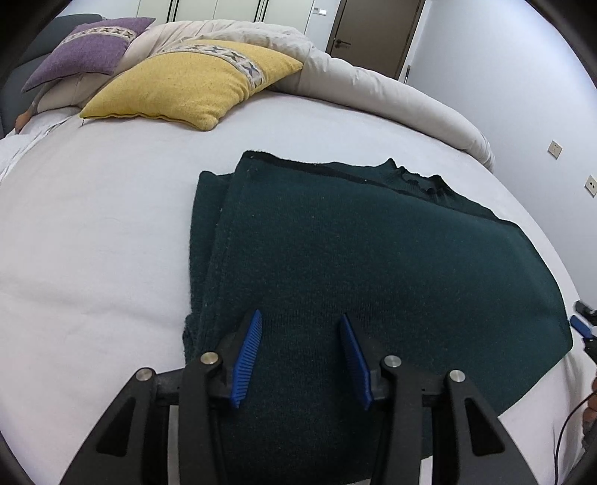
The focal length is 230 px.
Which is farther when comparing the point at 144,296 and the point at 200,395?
the point at 144,296

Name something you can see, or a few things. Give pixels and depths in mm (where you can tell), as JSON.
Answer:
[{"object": "purple pillow", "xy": [89, 49]}, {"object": "rolled beige duvet", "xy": [373, 89], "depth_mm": 499}, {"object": "brown door", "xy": [373, 33]}, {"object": "white bed sheet", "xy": [93, 243]}, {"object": "yellow pillow", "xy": [194, 82], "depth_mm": 272}, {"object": "dark green knitted sweater", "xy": [373, 254], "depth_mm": 151}]

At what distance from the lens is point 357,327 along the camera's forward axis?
10.1 cm

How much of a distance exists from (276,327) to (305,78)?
66.2 cm

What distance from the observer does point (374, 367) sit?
73 millimetres

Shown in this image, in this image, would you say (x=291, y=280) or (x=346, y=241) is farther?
(x=346, y=241)

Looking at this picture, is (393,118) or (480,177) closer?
(480,177)

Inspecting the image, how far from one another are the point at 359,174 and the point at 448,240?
0.401 feet

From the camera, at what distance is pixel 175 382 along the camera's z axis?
0.064 meters

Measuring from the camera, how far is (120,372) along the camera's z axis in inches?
3.10

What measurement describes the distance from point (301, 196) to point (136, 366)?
0.166m

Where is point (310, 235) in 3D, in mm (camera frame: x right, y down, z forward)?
(8, -14, 154)

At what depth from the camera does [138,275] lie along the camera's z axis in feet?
0.387

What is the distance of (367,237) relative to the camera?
16.1 cm

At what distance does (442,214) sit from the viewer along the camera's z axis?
0.653 ft

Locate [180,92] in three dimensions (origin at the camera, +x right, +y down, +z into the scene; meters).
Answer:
(-0.198, -0.270, 0.265)

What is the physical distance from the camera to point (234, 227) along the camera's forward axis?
147 millimetres

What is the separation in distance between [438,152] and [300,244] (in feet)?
1.899
